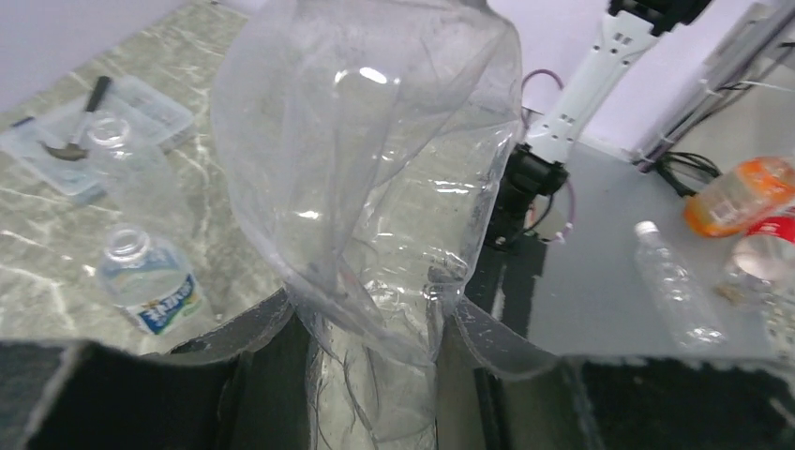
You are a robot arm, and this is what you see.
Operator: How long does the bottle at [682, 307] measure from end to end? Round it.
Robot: 21 centimeters
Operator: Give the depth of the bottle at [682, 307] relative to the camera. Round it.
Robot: 59 centimeters
